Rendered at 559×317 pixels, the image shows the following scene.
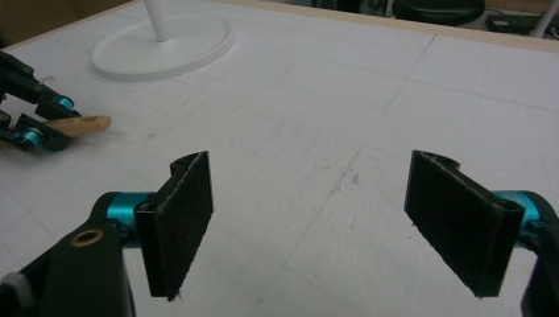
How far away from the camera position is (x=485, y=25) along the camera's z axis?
69.23 inches

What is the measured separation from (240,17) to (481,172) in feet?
1.454

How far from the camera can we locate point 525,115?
0.261 m

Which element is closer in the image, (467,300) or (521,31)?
(467,300)

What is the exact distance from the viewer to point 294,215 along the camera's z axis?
0.674 feet

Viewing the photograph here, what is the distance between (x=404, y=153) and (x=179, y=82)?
0.271m

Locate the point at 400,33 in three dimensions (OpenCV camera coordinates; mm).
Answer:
(171, -176, 403)

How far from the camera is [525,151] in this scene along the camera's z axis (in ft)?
0.757

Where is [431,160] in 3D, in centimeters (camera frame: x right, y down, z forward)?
(4.8, 0.1, 8.9)

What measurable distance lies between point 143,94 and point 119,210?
311mm

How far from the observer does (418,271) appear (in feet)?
0.562

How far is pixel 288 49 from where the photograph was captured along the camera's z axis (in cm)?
39.7

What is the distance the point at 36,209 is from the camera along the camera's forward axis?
0.229m

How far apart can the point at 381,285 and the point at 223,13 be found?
1.703 feet

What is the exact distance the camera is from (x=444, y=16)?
97.8 cm

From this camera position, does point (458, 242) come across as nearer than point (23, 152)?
Yes

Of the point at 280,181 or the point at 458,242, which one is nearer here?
the point at 458,242

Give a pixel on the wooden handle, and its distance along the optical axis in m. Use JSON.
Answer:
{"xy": [82, 124], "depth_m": 0.263}
